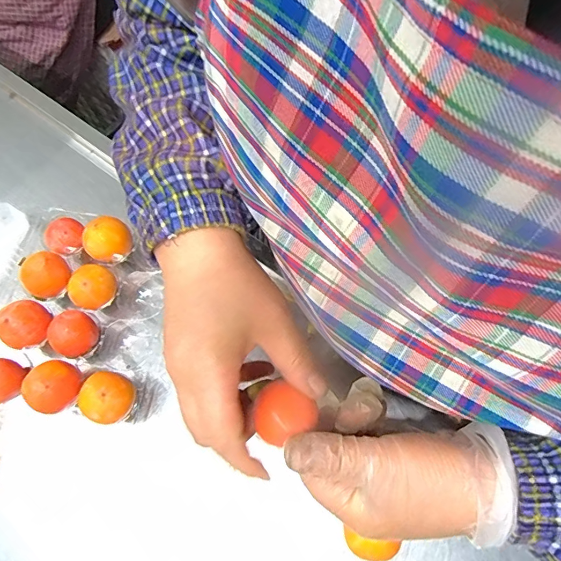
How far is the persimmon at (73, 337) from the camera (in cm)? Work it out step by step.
Opposite edges: (46, 333), (100, 333)
Real size: about 4.8 cm
Apparent size = 100 - 46 = 54 px
Focal length: about 420 px
Distance = focal length * real size / apparent size = 420 * 4.8 / 54 = 37.3 cm
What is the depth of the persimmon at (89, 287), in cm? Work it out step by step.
Opposite edges: (66, 287), (117, 287)
Real size: about 4.6 cm
Apparent size = 117 - 66 = 51 px
Distance = focal length * real size / apparent size = 420 * 4.6 / 51 = 37.9 cm
